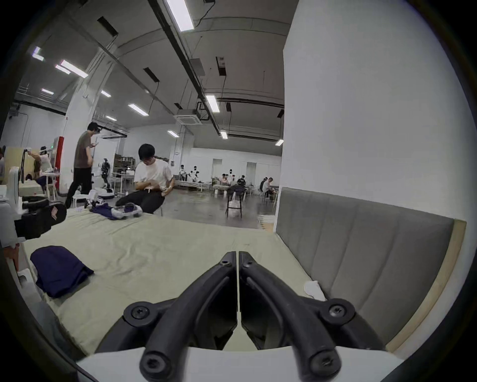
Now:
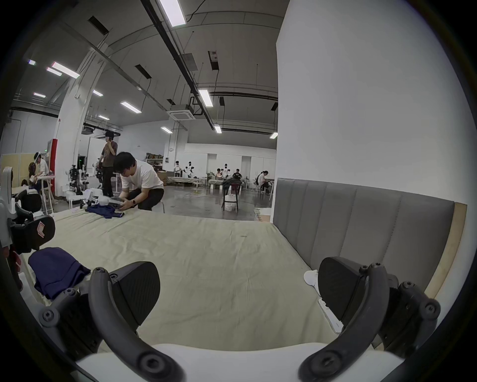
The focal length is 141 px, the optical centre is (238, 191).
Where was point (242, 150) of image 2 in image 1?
[247, 156]
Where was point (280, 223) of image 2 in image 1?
[282, 232]
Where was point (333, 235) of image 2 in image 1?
[333, 247]
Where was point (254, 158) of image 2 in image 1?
[259, 165]
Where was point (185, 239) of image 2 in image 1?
[188, 245]
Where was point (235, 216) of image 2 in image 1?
[239, 222]
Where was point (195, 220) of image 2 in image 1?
[199, 226]
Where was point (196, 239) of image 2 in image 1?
[199, 246]
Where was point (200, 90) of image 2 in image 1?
[207, 95]
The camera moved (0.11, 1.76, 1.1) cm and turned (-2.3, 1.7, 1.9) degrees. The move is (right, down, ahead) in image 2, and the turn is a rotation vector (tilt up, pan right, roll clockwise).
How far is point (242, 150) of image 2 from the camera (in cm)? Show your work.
In image 1: (247, 156)
Lens distortion: small
With the camera's turn undone = (247, 156) rotated by (2.3, -1.7, -1.9) degrees = (242, 150)
Shift in x = 242 - 242 = 0 px, too small to triangulate
Estimated depth: about 764.5 cm
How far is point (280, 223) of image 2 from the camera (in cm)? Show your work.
In image 1: (282, 232)
Lens distortion: small
With the camera's turn undone = (282, 232) rotated by (2.3, -1.7, -1.9) degrees = (278, 224)
Shift in x = 278 - 280 = -2 px, too small to triangulate
Estimated depth: about 96.4 cm
